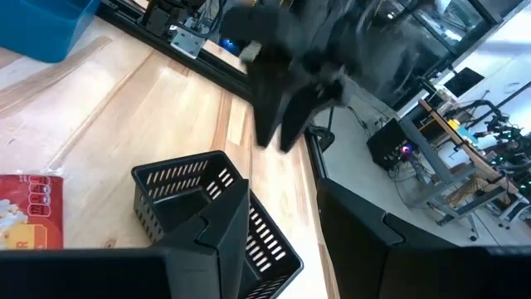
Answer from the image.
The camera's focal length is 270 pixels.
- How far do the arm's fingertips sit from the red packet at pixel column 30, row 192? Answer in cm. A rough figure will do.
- ~21 cm.
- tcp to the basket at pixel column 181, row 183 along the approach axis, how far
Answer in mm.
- ~163 mm.
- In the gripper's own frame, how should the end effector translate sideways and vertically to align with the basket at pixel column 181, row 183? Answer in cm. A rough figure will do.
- Left 10 cm, down 8 cm.
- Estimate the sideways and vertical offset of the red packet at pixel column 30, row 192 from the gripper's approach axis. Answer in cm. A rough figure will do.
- Left 19 cm, down 5 cm.
